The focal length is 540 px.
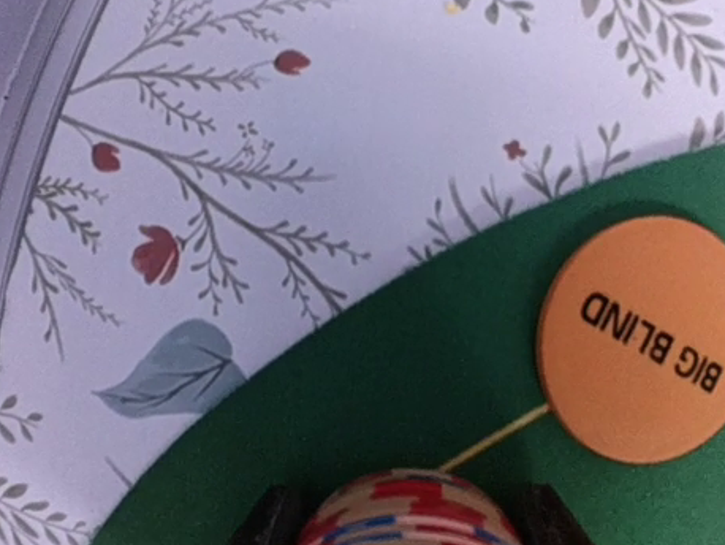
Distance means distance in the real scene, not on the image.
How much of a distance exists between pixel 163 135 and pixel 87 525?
8.9cm

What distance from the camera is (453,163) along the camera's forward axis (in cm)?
10.0

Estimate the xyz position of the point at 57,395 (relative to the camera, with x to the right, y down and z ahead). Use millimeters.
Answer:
(-68, 28, 106)

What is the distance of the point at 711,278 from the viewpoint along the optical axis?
91 millimetres

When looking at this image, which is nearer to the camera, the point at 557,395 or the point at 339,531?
the point at 339,531

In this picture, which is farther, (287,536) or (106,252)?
(106,252)

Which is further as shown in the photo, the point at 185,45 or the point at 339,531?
the point at 185,45

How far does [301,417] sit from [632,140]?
0.280 feet

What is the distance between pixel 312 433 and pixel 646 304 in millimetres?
68

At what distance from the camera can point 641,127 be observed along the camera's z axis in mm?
97

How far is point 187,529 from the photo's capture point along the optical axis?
0.101 m

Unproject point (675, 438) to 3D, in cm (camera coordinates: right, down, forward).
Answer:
(6.1, 3.4, 9.2)

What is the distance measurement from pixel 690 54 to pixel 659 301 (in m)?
0.056

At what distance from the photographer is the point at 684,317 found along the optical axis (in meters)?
0.091

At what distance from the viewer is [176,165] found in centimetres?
10.4

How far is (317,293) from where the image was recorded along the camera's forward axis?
0.102 meters

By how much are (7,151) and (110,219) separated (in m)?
0.036

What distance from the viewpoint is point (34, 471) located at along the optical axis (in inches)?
4.20

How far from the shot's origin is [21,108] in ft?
0.354

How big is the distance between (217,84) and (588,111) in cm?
7.6

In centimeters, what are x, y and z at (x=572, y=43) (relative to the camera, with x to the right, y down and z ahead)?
(4.3, -4.7, 9.8)
